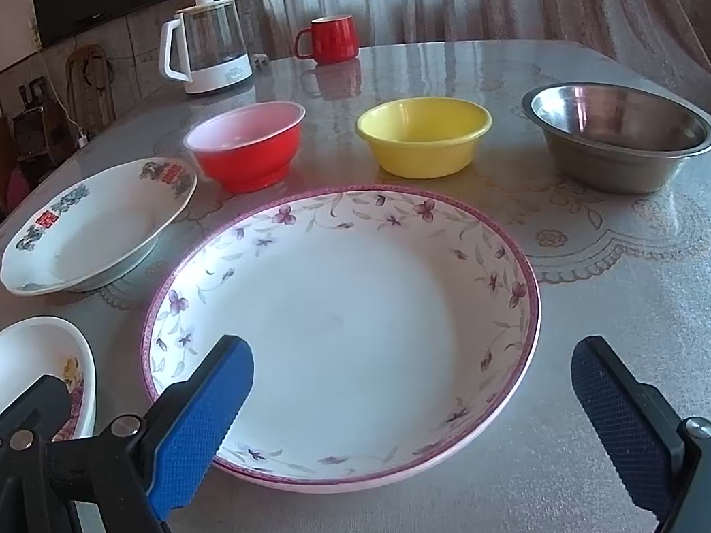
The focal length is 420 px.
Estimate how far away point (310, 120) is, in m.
0.49
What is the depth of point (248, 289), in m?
0.24
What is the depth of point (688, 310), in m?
0.20
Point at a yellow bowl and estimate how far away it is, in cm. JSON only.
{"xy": [422, 144], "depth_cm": 31.2}
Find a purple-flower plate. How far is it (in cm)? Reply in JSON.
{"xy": [344, 328], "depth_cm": 21.1}
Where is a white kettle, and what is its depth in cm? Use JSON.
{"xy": [206, 50], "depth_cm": 63.5}
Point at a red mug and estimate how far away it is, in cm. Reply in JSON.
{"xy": [330, 39], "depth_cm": 72.0}
